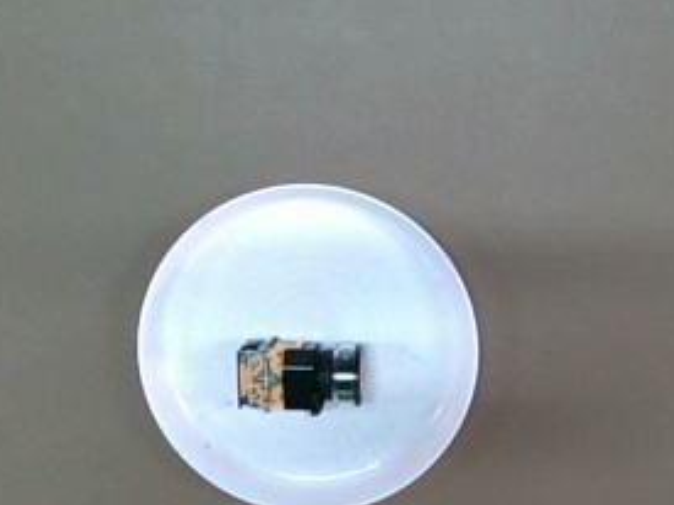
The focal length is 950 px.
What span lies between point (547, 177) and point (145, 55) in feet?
0.732

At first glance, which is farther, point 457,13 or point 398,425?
point 398,425

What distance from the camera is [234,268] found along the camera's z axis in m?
0.528

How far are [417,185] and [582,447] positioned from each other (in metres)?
0.177

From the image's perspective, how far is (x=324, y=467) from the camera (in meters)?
0.541

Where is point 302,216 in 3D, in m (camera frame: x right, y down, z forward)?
(-0.018, -0.019, 0.521)

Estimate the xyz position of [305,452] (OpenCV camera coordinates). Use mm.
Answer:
(-18, 115, 540)

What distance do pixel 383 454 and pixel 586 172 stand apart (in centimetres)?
19.5

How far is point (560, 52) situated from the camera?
1.640ft

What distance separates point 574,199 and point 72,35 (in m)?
0.280

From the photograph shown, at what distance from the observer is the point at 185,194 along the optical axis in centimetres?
52.7

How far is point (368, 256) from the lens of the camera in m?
0.522

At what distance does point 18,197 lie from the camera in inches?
21.00

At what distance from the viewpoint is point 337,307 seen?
52.8 centimetres

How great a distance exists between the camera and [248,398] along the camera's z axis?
513mm

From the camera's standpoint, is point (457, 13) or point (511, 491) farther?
point (511, 491)

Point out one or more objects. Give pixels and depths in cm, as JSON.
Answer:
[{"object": "plate", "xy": [197, 275], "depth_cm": 52.9}]
